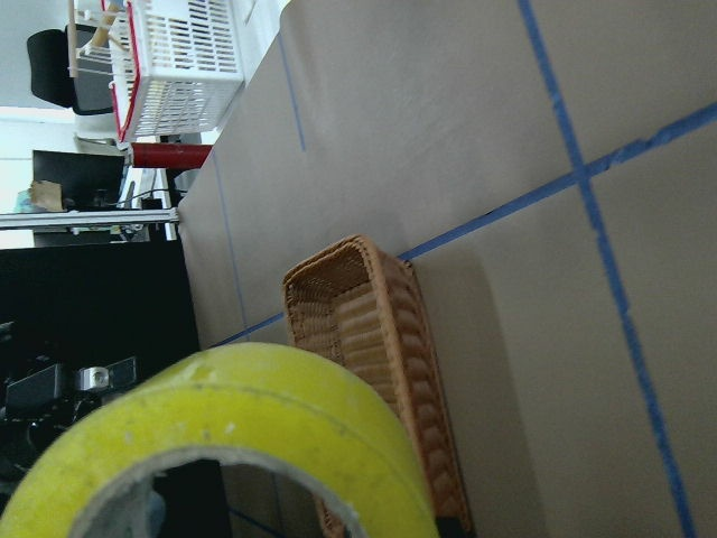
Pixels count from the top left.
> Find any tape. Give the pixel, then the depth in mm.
<281, 405>, 106 mm
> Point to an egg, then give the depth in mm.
not found
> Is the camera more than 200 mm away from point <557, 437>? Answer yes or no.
yes
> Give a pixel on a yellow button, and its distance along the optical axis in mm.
no yellow button visible
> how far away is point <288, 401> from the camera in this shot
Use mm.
106 mm
